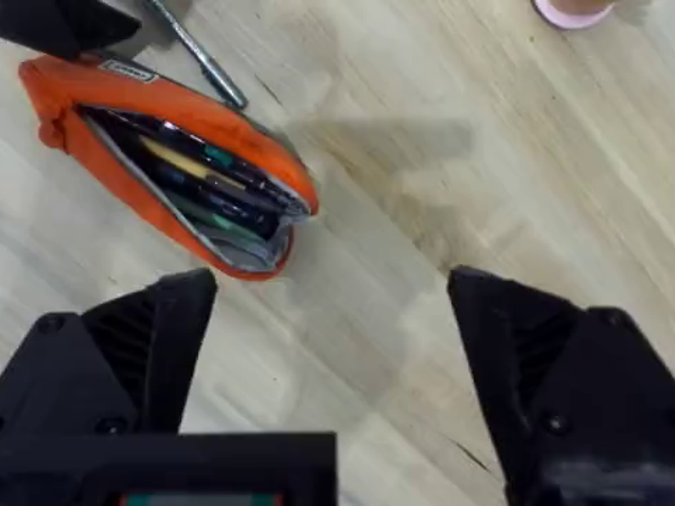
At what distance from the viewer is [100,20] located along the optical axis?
0.342 m

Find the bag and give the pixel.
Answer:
[153, 127]

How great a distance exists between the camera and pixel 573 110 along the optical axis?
0.456 meters

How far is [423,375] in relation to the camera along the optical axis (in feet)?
1.632

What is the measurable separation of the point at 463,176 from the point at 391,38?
133 millimetres

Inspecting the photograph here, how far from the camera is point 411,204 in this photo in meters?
0.458

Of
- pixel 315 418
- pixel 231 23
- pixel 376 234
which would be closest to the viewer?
pixel 231 23

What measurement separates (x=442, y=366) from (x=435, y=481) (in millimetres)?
126

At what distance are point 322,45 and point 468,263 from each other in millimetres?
231

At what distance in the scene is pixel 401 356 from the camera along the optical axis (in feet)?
1.607

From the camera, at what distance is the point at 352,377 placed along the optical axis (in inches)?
19.25

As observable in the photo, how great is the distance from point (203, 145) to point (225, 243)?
77 mm

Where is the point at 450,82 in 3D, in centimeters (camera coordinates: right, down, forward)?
(9.6, -14.6, 43.8)

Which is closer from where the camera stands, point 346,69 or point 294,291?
point 346,69

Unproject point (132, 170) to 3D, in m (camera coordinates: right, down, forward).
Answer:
(-0.135, -0.054, 0.336)

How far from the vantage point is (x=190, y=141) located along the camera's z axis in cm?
39.0

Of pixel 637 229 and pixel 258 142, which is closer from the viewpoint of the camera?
pixel 258 142

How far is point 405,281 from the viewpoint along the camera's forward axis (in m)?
0.474
